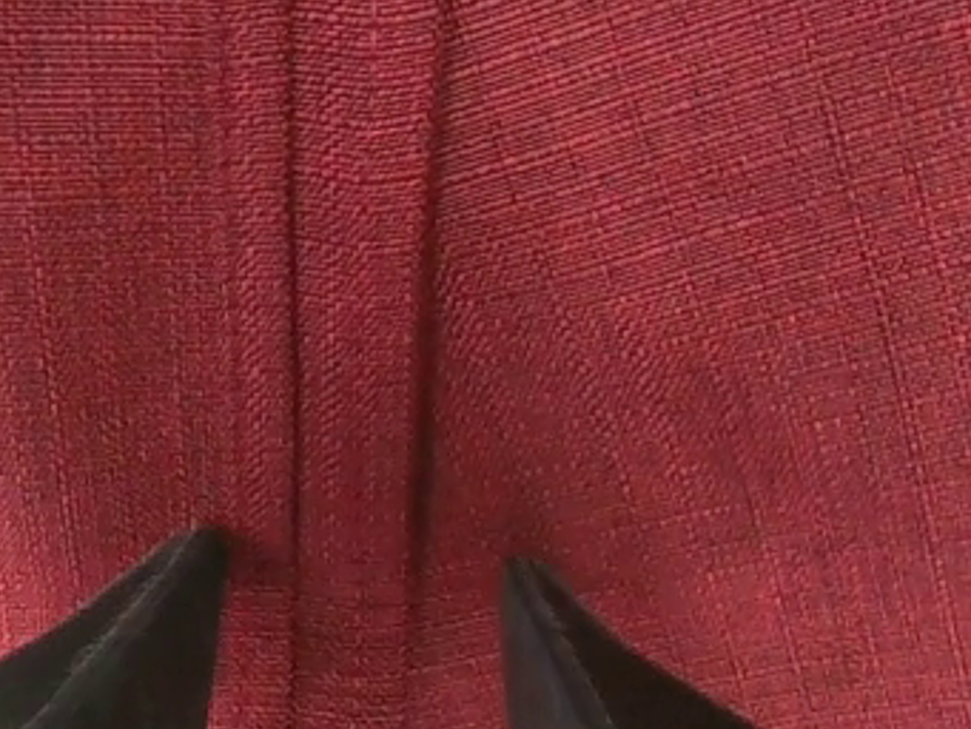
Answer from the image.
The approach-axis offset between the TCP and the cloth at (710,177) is 1 in.
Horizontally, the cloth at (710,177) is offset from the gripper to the right.
